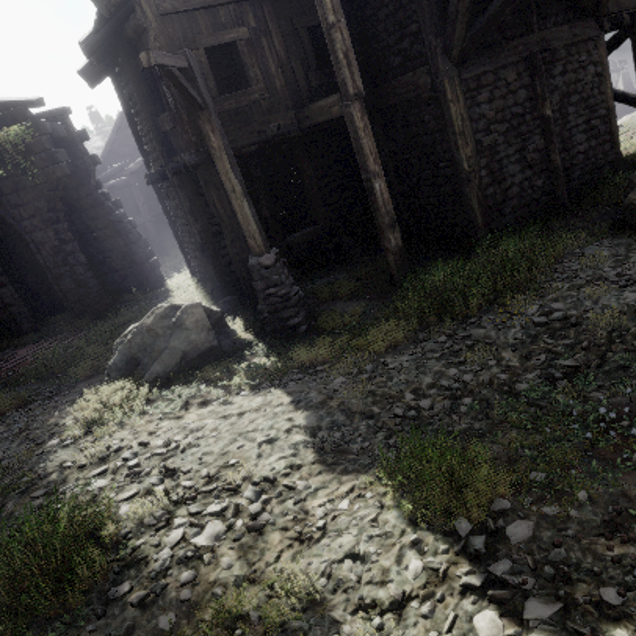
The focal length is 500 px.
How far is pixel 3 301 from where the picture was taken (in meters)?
18.4

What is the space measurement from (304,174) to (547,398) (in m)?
10.4

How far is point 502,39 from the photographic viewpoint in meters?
10.6

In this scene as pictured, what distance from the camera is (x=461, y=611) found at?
11.8 ft

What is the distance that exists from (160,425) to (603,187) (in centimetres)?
1107

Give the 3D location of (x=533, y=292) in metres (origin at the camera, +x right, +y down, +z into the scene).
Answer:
(3.72, -0.44, 8.17)

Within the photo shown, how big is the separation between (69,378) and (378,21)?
1030 centimetres

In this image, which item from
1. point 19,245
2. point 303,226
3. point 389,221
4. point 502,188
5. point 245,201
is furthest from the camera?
point 19,245

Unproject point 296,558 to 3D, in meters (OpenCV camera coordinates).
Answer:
(-0.16, 2.16, 4.52)

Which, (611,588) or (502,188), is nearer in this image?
(611,588)

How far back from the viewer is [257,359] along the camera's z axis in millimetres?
9377

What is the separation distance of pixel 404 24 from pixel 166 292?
40.9ft

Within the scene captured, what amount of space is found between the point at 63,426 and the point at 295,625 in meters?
6.18

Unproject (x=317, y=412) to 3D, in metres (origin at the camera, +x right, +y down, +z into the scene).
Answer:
(0.03, 1.25, 6.61)

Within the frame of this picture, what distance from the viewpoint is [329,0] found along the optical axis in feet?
29.9

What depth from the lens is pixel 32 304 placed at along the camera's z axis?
21888mm

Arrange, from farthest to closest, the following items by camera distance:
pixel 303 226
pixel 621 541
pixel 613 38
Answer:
pixel 303 226 > pixel 613 38 > pixel 621 541

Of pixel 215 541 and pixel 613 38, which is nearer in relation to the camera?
pixel 215 541

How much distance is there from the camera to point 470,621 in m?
3.49

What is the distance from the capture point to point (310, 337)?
31.6 ft

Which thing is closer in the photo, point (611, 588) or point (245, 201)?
point (611, 588)

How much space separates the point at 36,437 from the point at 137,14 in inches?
314

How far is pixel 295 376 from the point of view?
798 centimetres
